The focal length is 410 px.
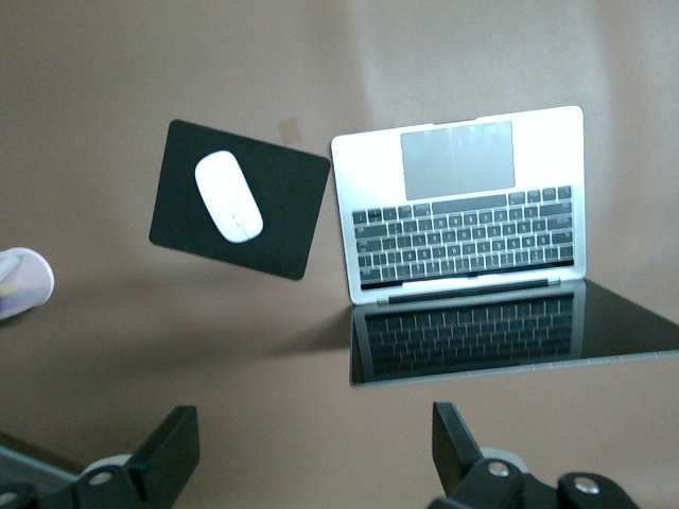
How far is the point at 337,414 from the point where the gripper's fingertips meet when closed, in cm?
43.5

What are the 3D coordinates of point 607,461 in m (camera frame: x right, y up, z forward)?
(0.371, -0.285, 0.571)

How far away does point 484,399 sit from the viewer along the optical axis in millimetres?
561

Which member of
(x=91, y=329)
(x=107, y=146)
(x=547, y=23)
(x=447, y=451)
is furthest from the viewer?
(x=91, y=329)

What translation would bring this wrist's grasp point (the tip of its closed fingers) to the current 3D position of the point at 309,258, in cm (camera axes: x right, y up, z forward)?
(-3.3, 6.3, 36.8)

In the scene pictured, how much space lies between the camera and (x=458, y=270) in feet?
1.72

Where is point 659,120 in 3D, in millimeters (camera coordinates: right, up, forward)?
(381, 167, 491)

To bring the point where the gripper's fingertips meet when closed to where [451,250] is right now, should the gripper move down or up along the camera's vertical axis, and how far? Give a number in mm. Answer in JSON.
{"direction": "up", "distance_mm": 73}

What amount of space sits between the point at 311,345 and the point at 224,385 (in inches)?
5.36

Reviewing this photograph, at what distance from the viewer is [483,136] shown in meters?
0.50

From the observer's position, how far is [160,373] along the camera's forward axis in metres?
0.57

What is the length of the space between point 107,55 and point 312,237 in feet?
1.09

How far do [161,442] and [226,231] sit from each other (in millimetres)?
409

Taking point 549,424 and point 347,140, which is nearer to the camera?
point 347,140

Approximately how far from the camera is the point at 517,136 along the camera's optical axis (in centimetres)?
49.5

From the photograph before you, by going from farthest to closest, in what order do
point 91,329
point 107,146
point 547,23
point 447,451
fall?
point 91,329, point 107,146, point 547,23, point 447,451

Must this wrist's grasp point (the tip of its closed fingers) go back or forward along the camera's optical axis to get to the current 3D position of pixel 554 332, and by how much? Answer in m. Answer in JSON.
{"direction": "forward", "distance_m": 0.234}

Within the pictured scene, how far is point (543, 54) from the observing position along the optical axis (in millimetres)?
481

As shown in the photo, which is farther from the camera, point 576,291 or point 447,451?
point 576,291

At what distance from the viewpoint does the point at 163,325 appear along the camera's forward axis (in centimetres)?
55.5

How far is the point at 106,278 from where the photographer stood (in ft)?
1.79

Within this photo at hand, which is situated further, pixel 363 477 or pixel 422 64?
pixel 363 477

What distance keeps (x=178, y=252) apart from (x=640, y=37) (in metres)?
0.62

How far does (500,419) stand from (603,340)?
249 millimetres

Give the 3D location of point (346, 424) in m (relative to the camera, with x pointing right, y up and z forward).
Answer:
(0.005, -0.232, 0.573)

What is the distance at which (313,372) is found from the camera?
561mm

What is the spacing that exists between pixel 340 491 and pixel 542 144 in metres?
0.55
